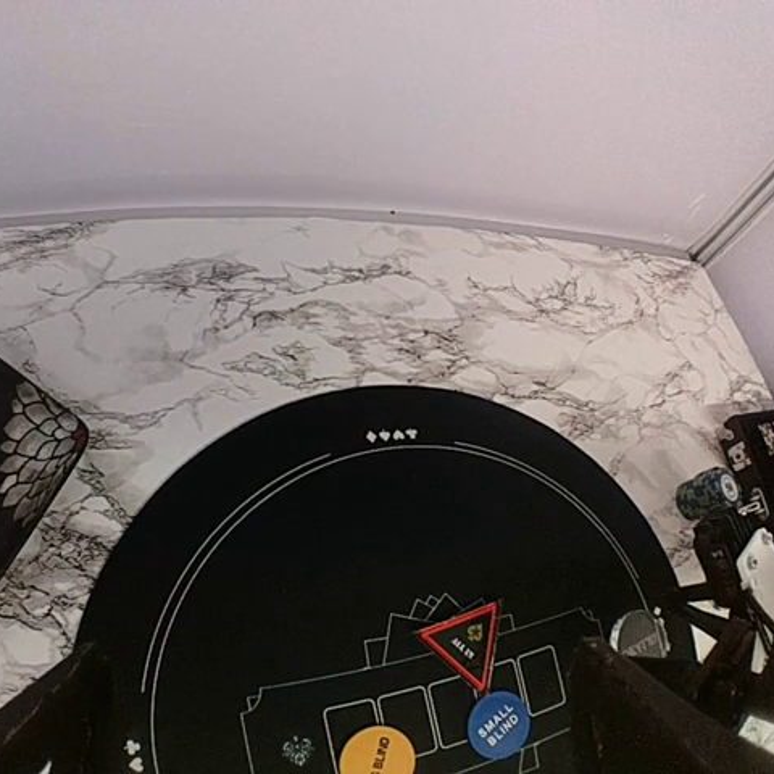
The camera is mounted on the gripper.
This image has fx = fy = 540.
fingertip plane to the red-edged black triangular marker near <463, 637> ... 6.9 inches
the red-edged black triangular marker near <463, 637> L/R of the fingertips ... right
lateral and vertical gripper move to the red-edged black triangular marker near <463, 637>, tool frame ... right 3.3 inches, down 7.8 inches
